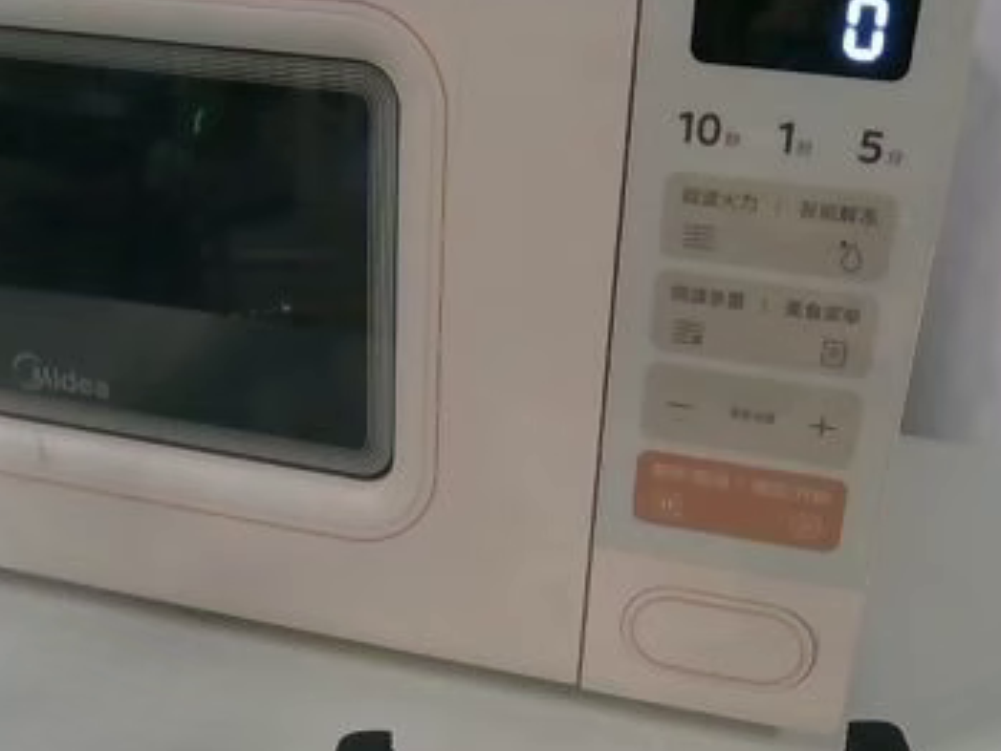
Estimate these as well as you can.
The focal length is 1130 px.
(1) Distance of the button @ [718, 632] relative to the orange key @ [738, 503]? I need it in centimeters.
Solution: About 4 centimeters.
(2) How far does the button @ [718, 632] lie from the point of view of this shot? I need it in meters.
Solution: About 0.34 meters.
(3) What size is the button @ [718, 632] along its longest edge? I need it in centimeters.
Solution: About 6 centimeters.
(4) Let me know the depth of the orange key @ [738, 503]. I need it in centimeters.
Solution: About 32 centimeters.
